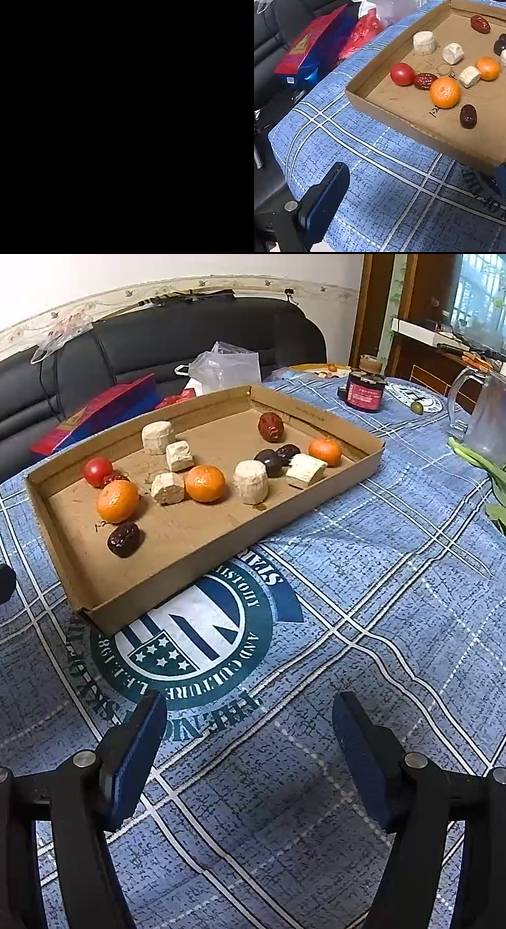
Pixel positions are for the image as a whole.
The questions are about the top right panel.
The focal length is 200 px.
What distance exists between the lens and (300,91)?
2.597 feet

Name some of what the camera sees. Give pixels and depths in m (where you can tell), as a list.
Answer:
- shallow cardboard tray [373,102]
- dark plum [501,44]: 0.234 m
- tomato [401,73]: 0.240 m

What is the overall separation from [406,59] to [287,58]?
24.90 inches

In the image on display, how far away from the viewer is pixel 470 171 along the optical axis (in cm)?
17.8

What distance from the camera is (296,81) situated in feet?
2.237

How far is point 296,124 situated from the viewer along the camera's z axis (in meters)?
0.248

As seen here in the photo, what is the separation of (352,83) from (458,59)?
0.481ft

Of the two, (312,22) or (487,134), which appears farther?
(312,22)

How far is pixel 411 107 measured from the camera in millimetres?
237

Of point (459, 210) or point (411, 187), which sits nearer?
point (459, 210)

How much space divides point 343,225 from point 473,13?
41.2 cm

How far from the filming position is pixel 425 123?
0.219 meters

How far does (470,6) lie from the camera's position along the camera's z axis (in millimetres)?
305

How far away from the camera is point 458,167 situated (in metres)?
0.184

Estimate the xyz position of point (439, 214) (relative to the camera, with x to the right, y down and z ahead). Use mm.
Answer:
(50, 83, 163)

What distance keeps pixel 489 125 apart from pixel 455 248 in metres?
0.138

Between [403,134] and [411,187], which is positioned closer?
[411,187]

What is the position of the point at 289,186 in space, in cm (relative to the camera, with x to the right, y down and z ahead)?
(-11.8, 7.7, 22.3)
